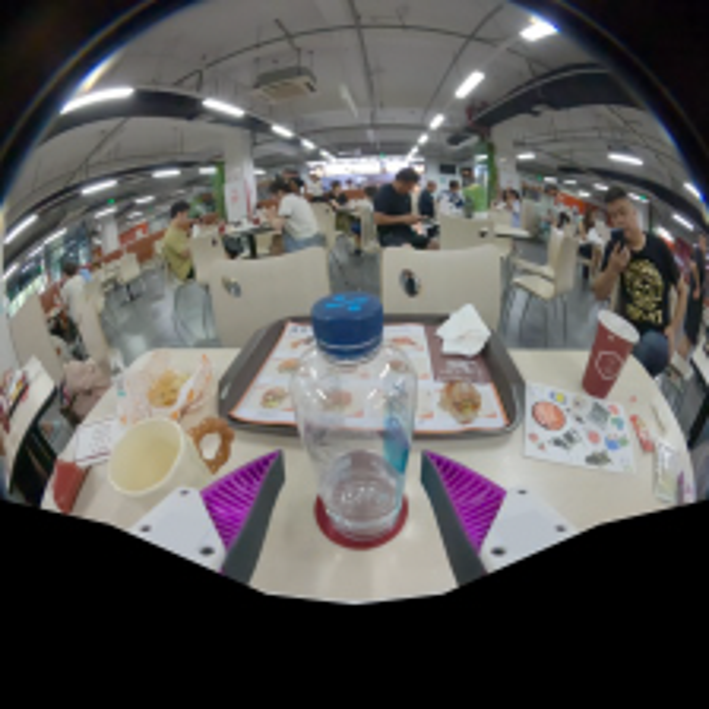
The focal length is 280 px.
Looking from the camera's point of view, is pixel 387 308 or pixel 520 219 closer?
pixel 387 308

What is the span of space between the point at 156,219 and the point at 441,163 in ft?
24.280

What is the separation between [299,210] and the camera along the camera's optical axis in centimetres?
227.7

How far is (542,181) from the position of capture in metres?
4.550

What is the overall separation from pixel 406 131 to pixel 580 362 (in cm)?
736.1

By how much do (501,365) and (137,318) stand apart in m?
4.157

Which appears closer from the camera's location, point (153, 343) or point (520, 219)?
point (153, 343)

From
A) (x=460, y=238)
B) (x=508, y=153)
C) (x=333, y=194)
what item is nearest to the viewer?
(x=460, y=238)

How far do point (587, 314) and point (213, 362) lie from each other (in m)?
3.477

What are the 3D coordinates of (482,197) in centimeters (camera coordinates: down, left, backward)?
(-128.0, -104.3, -184.0)

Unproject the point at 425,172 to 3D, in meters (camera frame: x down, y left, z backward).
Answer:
(-4.764, -1.833, -5.993)

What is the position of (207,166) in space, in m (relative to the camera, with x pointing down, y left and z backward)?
(-4.819, 3.842, -5.061)

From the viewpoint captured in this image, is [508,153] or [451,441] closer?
[451,441]

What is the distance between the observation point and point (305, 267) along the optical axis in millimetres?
667

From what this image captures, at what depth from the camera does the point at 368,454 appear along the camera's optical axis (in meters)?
0.124

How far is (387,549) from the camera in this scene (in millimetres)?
198

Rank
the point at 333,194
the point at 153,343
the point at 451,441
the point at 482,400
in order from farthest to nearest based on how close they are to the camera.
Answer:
the point at 333,194 → the point at 153,343 → the point at 482,400 → the point at 451,441

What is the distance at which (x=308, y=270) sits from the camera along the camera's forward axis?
2.193 feet

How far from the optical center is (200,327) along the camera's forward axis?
2.419m

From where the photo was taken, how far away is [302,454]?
0.969 feet

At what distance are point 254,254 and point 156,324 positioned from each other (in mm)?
1464

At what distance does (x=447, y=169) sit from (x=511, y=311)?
5668 millimetres

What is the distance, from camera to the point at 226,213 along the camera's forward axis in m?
5.723
